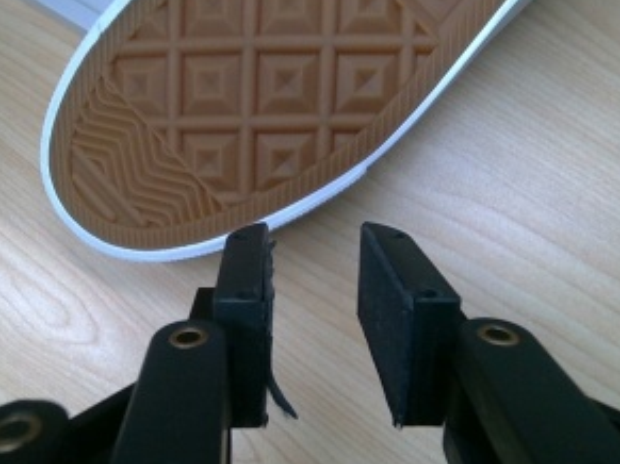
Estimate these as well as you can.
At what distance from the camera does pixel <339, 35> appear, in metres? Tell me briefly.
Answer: The depth of pixel <339, 35> is 0.140 m.
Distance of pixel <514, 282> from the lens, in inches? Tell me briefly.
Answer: Pixel <514, 282> has a depth from the camera of 7.1 in.
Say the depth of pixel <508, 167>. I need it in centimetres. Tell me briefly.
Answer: In this image, the depth of pixel <508, 167> is roughly 19.0 cm.
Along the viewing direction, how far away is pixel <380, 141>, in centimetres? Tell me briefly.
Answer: The camera sees pixel <380, 141> at a depth of 14.3 cm.
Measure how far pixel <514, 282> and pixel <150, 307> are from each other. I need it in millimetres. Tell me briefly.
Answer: The straight-line distance between pixel <514, 282> and pixel <150, 307> is 139 mm.
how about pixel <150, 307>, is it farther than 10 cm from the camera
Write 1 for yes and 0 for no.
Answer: 1
